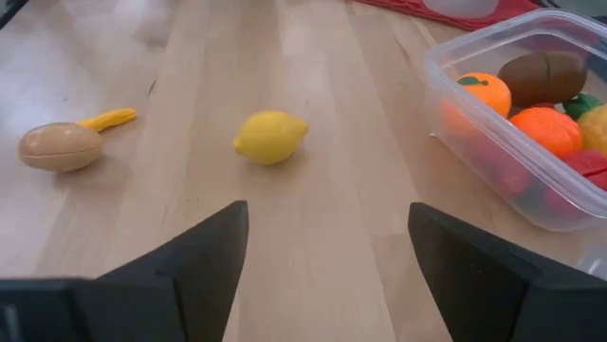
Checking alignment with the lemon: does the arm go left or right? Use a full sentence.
With the gripper as reference, the lemon sits to the left.
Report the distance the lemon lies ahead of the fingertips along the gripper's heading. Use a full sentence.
The remaining forward travel before the fingers are even with the lemon is 13.8 centimeters.
